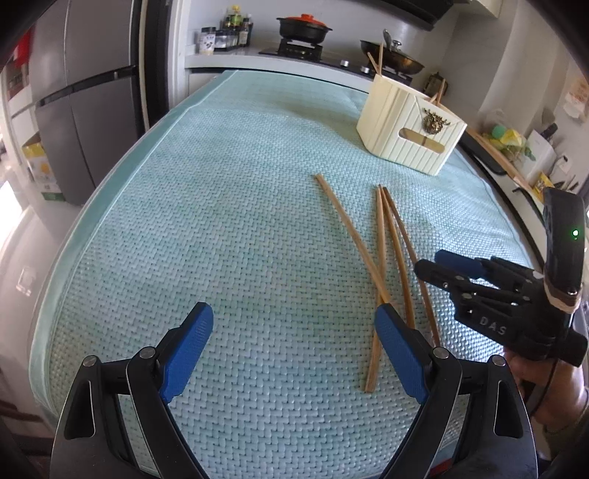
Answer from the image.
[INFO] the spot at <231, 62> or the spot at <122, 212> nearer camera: the spot at <122, 212>
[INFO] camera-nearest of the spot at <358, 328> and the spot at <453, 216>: the spot at <358, 328>
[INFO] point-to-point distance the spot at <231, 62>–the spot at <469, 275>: 84.3 cm
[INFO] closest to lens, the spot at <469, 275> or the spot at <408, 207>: the spot at <469, 275>
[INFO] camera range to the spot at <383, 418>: 11.6 cm
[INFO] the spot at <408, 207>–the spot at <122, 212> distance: 33.6 cm
